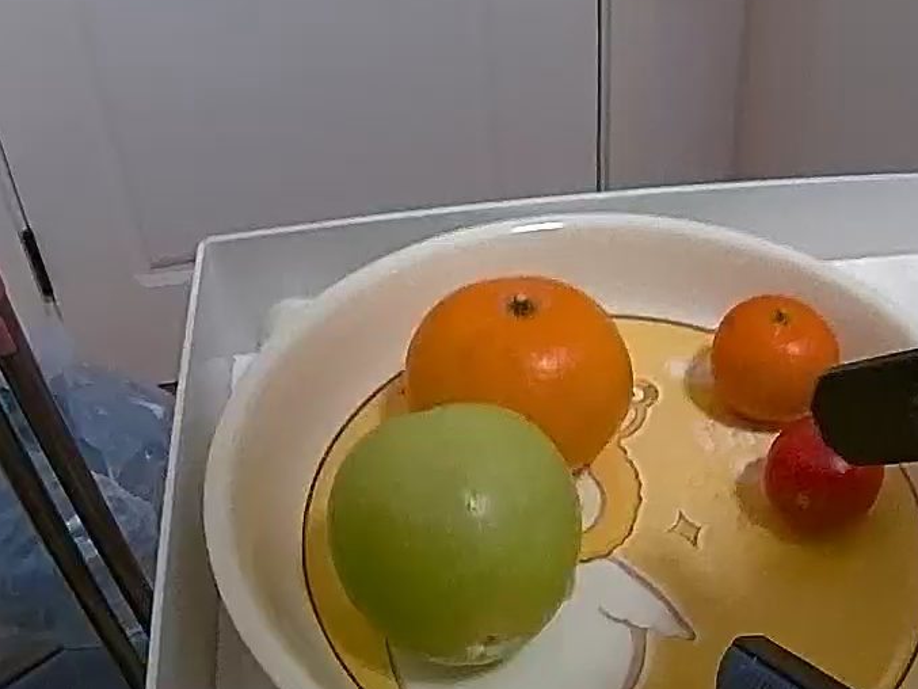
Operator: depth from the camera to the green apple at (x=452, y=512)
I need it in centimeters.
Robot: Roughly 19.9 centimetres.
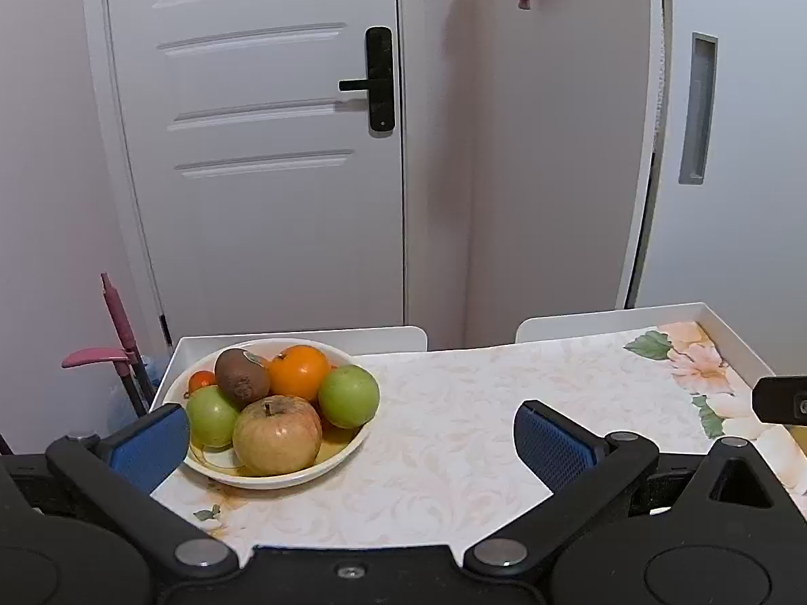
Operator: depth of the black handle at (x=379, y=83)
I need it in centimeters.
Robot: Roughly 122.7 centimetres.
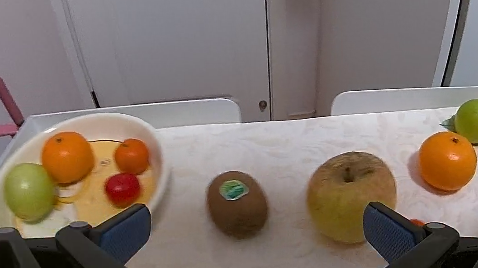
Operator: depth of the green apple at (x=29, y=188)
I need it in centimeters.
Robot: Roughly 25.5 centimetres.
